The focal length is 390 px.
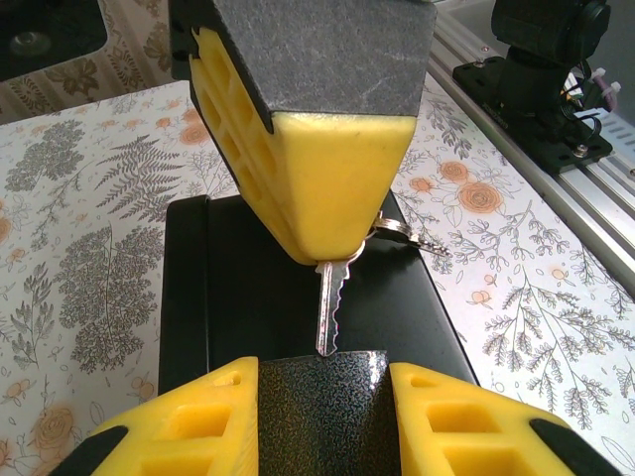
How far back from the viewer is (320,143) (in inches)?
3.16

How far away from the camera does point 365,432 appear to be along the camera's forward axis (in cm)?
8.0

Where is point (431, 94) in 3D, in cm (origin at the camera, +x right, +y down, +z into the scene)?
(13.4, -17.6, 47.0)

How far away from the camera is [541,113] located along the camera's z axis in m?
0.401

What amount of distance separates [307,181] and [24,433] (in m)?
0.321

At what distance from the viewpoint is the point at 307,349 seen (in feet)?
0.367

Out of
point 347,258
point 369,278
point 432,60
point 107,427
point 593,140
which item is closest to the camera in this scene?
point 107,427

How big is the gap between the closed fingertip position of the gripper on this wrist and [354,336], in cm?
2.2

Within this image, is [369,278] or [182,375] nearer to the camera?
[182,375]

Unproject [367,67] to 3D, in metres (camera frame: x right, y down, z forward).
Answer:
(0.010, -0.037, 0.084)

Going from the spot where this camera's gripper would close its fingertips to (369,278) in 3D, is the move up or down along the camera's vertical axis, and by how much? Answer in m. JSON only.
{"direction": "up", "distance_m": 0.022}

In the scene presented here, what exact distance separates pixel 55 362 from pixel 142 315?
0.073 meters

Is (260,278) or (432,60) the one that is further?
(432,60)

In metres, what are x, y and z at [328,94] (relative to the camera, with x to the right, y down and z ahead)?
(0.002, -0.030, 0.080)

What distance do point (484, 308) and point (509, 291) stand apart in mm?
27

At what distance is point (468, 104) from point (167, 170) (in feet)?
1.168

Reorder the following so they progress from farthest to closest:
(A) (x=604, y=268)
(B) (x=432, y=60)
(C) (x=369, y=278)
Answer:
(B) (x=432, y=60), (A) (x=604, y=268), (C) (x=369, y=278)

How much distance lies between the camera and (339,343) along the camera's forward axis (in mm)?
112

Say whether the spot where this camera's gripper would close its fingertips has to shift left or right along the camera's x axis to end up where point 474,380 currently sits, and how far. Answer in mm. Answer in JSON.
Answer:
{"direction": "right", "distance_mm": 40}

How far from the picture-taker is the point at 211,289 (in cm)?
12.7

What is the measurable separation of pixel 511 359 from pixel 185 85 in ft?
1.693

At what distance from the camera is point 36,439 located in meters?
0.271

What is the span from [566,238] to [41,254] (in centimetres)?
48.8

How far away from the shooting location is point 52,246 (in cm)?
38.1

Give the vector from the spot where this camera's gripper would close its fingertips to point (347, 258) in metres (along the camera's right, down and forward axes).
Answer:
(0.005, -0.029, 0.010)

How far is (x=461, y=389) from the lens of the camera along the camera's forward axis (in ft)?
0.244
